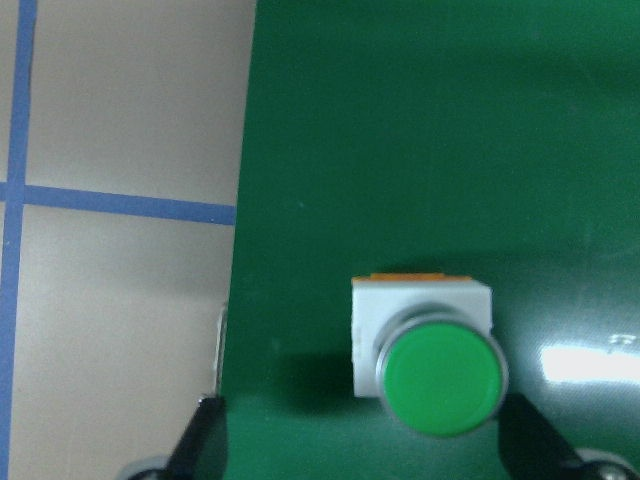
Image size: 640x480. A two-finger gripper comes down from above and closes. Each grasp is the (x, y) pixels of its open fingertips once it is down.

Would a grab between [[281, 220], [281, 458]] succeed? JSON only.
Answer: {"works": false, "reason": "misses"}

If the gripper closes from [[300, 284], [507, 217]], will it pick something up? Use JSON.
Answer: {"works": false, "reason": "slips"}

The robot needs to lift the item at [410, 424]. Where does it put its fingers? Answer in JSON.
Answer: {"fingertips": [[319, 335], [522, 338]]}

